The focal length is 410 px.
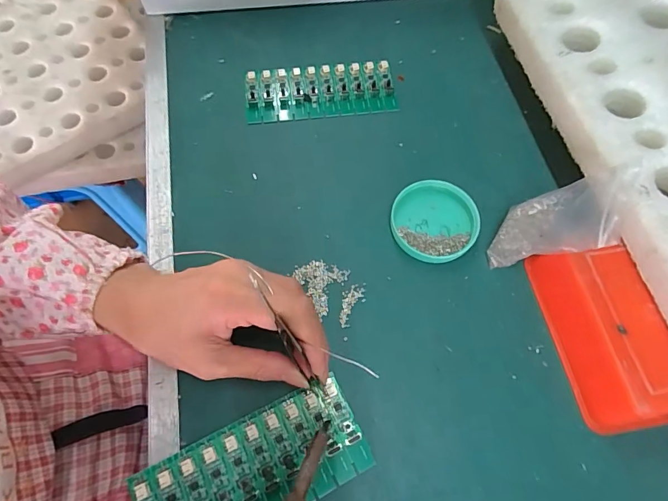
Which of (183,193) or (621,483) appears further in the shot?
(183,193)

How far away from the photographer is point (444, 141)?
0.36m

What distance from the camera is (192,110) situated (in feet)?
1.21

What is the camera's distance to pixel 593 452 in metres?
0.26

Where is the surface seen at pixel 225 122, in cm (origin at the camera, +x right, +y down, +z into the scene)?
(-9.8, -11.6, 36.7)

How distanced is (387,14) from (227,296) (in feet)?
1.18

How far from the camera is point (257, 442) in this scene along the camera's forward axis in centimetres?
25.9

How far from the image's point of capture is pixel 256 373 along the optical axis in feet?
0.79

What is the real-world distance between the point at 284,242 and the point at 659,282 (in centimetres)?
25.0

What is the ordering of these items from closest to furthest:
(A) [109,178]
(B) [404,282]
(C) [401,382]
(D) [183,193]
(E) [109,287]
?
1. (E) [109,287]
2. (C) [401,382]
3. (B) [404,282]
4. (D) [183,193]
5. (A) [109,178]

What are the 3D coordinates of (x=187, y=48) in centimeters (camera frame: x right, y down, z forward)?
(-14.3, -19.7, 39.6)

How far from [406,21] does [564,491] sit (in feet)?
1.39

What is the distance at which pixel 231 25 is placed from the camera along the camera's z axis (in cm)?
41.6

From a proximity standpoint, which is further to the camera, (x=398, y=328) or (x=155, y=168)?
(x=155, y=168)

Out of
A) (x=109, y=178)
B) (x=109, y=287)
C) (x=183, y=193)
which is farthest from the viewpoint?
(x=109, y=178)

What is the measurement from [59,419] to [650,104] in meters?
0.52

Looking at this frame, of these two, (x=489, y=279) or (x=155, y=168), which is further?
(x=155, y=168)

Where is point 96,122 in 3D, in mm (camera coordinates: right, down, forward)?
(-336, -182, 573)

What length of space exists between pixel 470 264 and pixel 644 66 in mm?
191

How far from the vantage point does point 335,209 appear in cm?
32.8

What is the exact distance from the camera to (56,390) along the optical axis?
35.5 centimetres

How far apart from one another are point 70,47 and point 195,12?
0.35 m

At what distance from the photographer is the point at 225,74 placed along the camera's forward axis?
0.39 metres
